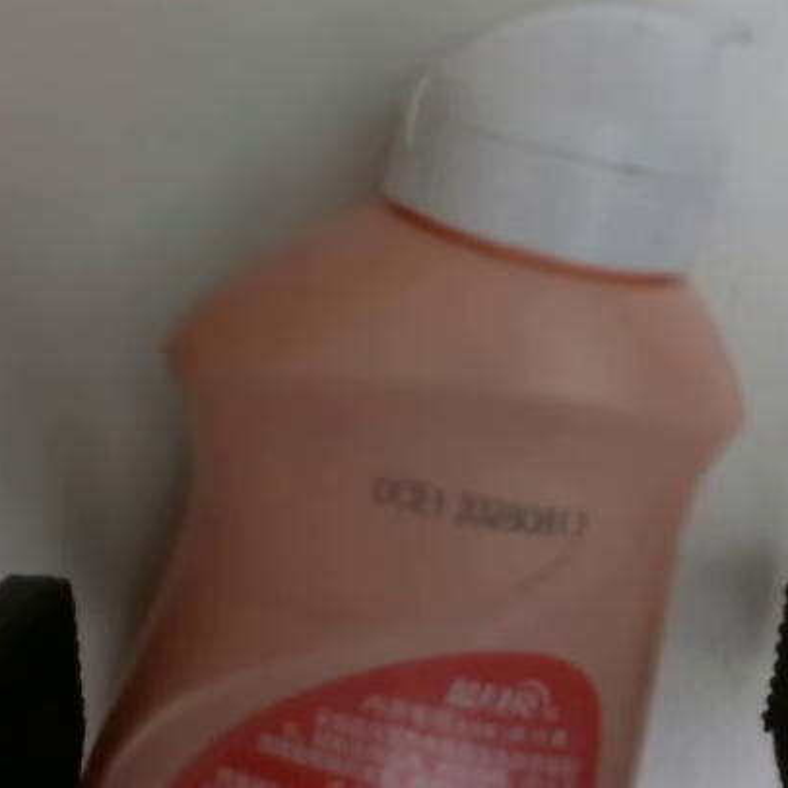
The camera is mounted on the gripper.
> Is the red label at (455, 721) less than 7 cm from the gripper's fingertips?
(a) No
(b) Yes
b
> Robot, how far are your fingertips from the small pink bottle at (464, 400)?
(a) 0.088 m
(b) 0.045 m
b
